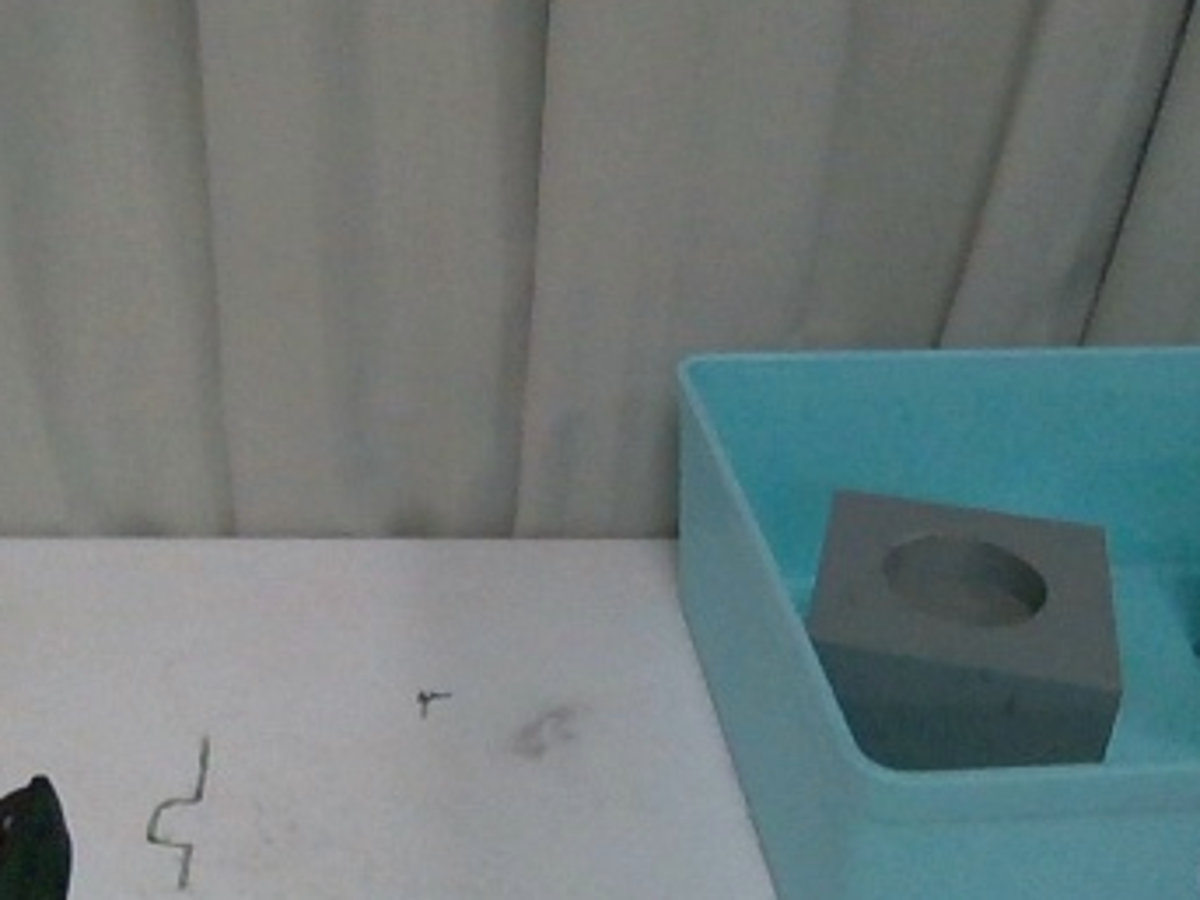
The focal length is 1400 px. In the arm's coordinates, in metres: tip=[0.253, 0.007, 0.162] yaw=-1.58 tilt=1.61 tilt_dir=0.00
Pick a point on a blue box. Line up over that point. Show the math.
Blue box: pixel (946, 891)
Where the gripper would land: below the picture
Error right in the picture ≈ 0.117 m
Error up in the picture ≈ 0.193 m
Picture right, in the arm's axes = (cos(yaw), sin(yaw)) = (cos(-1.58), sin(-1.58)) = (-0.009, -1.000)
Picture up, in the arm's axes = (-sin(yaw), cos(yaw)) = (1.000, -0.009)
Move = error right × picture right + error up × picture up = 0.117 × (-0.009, -1.000) + 0.193 × (1.000, -0.009) = (0.192, -0.119) m
New position = tip + move = (0.253, 0.007) + (0.192, -0.119) = (0.445, -0.112) m
Length of the move = √(0.192² + (-0.119)²) = 0.226 m
Lined up to begin with (within 0.02 m)? 0.226 ≥ 0.02, so no
